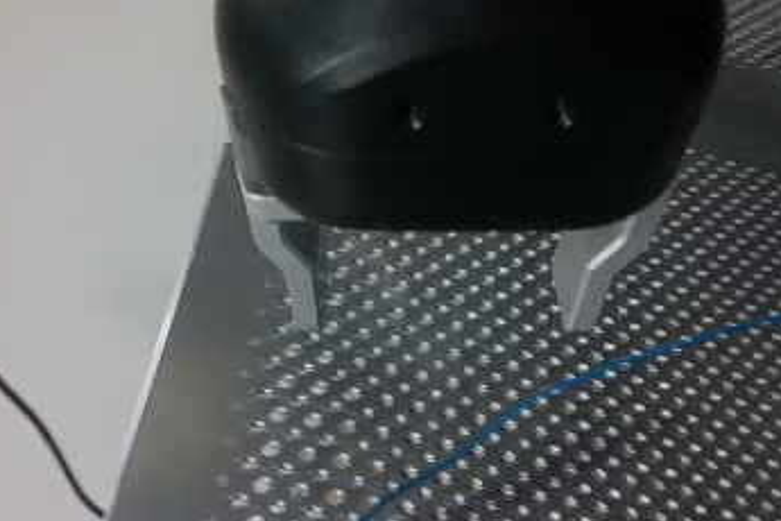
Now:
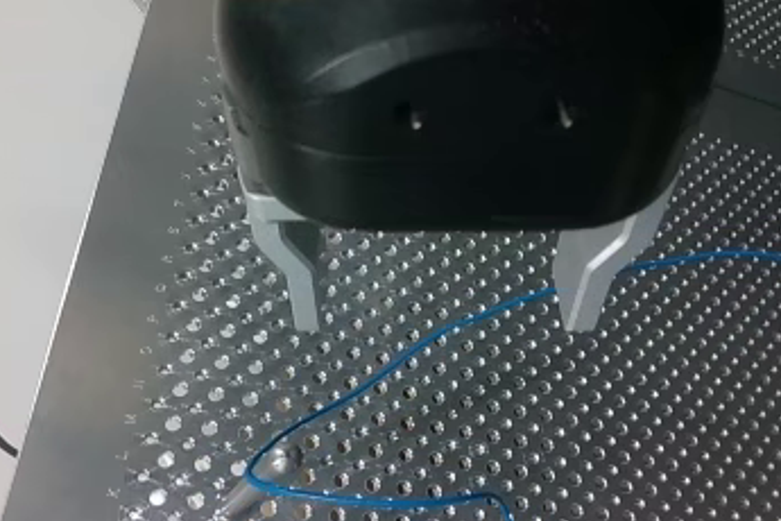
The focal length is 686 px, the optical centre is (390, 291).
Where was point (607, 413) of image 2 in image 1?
[722, 485]
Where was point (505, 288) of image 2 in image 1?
[605, 347]
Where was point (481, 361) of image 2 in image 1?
[581, 424]
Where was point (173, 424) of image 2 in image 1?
[261, 486]
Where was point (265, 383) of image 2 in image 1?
[356, 444]
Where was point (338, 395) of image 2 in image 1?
[433, 458]
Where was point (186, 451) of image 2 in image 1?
[275, 515]
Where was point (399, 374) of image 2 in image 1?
[496, 438]
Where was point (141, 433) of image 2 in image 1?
[230, 496]
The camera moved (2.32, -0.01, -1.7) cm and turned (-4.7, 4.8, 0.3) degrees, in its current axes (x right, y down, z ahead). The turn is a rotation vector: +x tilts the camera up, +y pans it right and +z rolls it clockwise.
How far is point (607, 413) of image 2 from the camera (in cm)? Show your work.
Match in image 1: (722, 485)
Lens distortion: small
Corrected for the turn = (722, 485) rotated by (4.7, -4.8, -0.3) degrees = (649, 418)
Parallax in x = 649 - 607 = 42 px
Pixels from centre = 649 - 390 = 259 px
Depth = (focal length · move right - pixels from centre · move ahead) / parallax = (686 · 2.32 - 259 · (-1.7)) / 42 = (1591.52 - (-440.3)) / 42 = 2031.82 / 42 = 48.4 cm
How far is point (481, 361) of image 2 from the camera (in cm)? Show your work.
Match in image 1: (581, 424)
Lens distortion: small
Corrected for the turn = (581, 424) rotated by (4.7, -4.8, -0.3) degrees = (519, 364)
Parallax in x = 519 - 481 = 38 px
Pixels from centre = 519 - 390 = 129 px
Depth = (focal length · move right - pixels from centre · move ahead) / parallax = (686 · 2.32 - 129 · (-1.7)) / 38 = (1591.52 - (-219.3)) / 38 = 1810.82 / 38 = 47.7 cm
